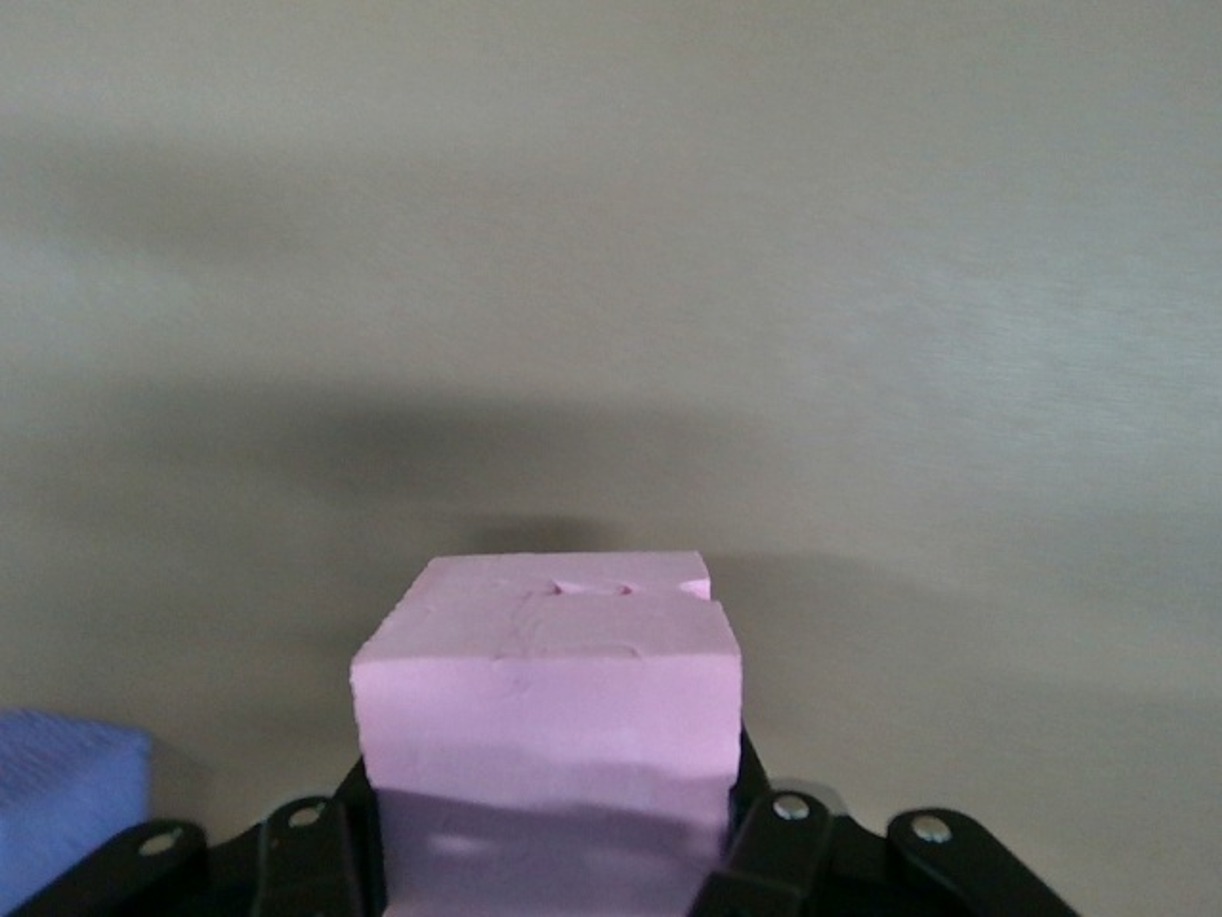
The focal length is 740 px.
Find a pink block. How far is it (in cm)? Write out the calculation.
Position in the image: (548, 698)
Endpoints: (359, 734), (737, 734)
Size in the image = 737 - 359 = 378 px
Actual size ≈ 6.0 cm
Distance from the camera = focal length * actual size / size in the image = 740 * 6.0 / 378 = 11.7 cm
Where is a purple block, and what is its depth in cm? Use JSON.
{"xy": [73, 774], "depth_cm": 26.3}
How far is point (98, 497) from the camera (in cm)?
27.5
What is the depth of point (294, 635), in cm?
26.7
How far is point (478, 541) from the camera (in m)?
0.253
